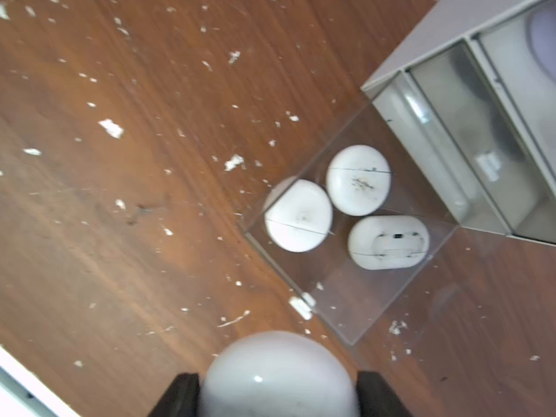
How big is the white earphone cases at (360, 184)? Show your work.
Actual size ≈ 5.2 cm
Endpoints: (345, 148), (373, 212)
Apparent size = √((373 - 345)² + (212 - 148)²) = 70 px
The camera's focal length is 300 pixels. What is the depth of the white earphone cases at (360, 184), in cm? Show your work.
Depth = focal length × actual size / apparent size = 300 × 5.2 / 70 = 22.3 cm
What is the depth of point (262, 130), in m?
0.238
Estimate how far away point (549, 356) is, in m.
0.351
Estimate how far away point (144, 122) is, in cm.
21.6
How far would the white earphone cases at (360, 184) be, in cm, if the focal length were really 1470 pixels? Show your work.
Depth = focal length × actual size / apparent size = 1470 × 5.2 / 70 = 109.2 cm
